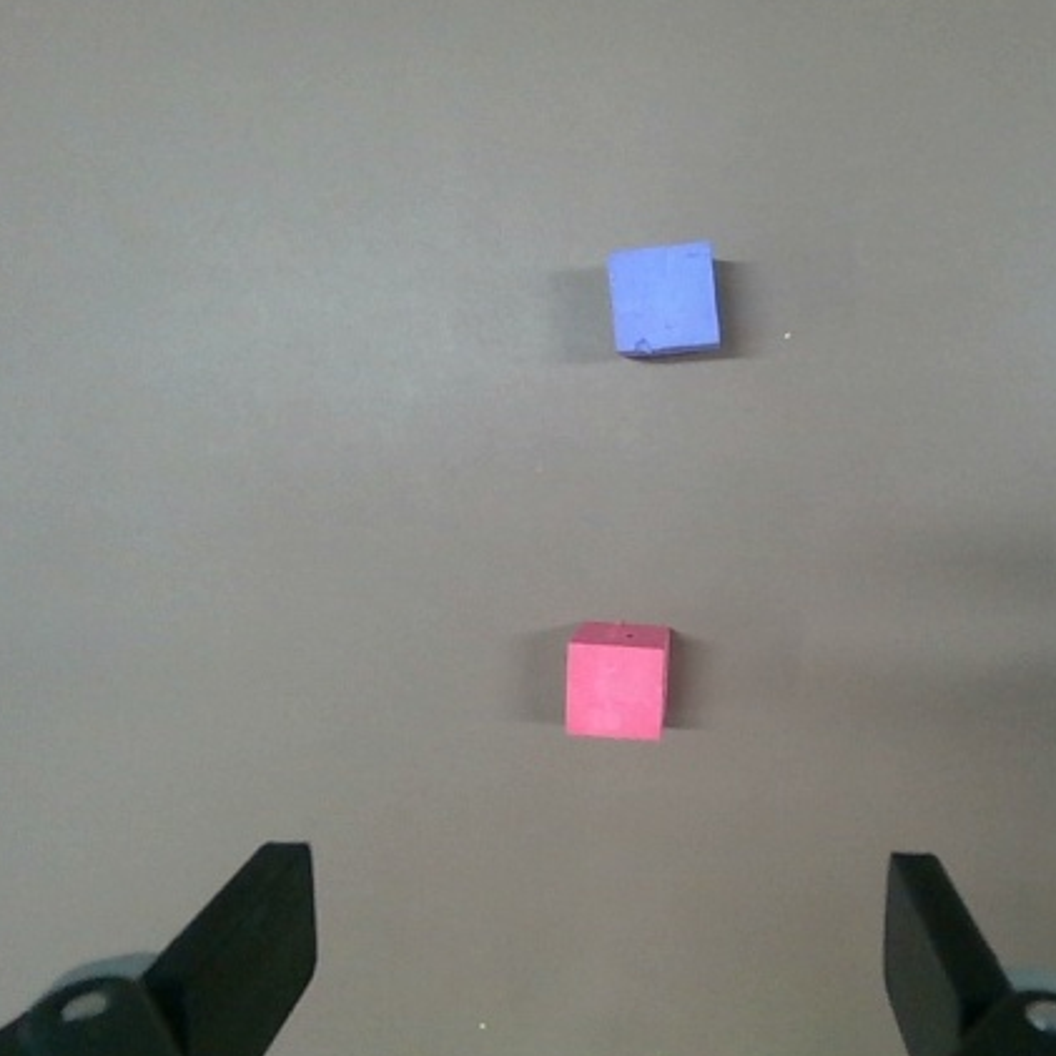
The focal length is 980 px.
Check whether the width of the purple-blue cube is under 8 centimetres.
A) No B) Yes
B)
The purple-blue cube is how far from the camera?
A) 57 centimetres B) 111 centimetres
A)
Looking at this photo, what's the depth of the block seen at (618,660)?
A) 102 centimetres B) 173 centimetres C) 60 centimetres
C)
